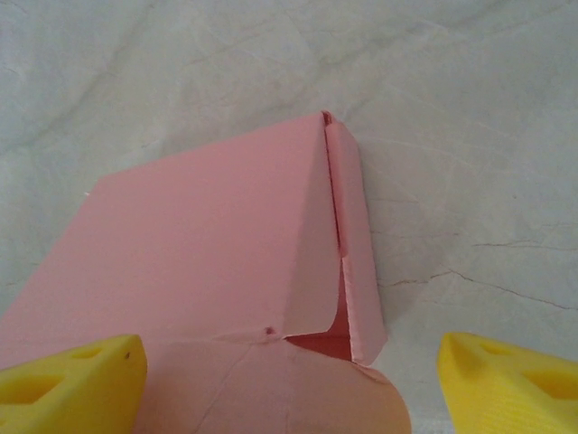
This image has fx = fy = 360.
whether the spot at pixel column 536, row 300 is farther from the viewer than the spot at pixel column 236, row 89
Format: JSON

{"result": false}

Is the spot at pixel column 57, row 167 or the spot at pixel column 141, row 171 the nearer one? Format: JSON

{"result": "spot at pixel column 141, row 171"}

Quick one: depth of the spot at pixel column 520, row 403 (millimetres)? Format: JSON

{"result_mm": 62}

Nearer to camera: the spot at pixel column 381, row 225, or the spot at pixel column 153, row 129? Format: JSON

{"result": "spot at pixel column 381, row 225"}

